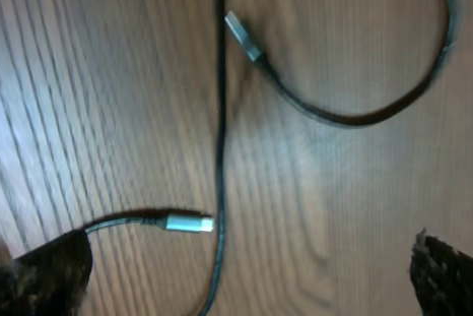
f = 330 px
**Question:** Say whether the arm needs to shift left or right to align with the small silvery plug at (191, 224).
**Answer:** left

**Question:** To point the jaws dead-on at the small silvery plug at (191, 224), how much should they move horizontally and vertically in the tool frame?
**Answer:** left: 0.039 meters; down: 0.069 meters

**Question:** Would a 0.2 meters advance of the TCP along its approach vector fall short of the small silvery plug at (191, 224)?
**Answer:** no

